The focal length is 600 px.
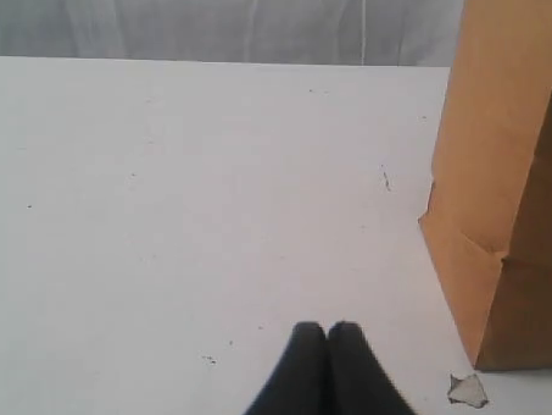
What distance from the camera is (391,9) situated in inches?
30.04

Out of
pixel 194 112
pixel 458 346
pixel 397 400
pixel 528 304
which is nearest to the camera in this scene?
pixel 397 400

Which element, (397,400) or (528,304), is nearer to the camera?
(397,400)

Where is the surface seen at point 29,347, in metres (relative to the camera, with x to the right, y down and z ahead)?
(-0.134, 0.077, 0.343)

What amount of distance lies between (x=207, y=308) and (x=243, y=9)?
0.507 m

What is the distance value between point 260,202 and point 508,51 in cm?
23.9

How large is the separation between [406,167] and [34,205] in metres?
0.293

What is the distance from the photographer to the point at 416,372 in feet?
1.052

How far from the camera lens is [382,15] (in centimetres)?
76.8

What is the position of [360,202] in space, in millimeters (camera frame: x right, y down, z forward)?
(65, -4, 460)

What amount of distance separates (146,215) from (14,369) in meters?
0.150

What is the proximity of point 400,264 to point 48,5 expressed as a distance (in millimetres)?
599

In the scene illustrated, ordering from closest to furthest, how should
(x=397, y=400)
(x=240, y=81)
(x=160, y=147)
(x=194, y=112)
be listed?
(x=397, y=400) → (x=160, y=147) → (x=194, y=112) → (x=240, y=81)

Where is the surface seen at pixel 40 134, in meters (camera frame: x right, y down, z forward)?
(-0.208, -0.065, 0.554)

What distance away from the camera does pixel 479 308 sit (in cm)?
30.9

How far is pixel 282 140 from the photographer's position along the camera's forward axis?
1.787ft

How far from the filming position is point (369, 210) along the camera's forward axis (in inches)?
17.74

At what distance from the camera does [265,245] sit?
1.369ft

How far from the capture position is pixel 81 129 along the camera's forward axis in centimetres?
56.3

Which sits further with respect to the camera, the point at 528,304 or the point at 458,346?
the point at 458,346

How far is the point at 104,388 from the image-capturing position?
0.317m

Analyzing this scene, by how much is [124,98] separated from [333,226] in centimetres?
29.5

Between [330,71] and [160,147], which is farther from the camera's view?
[330,71]
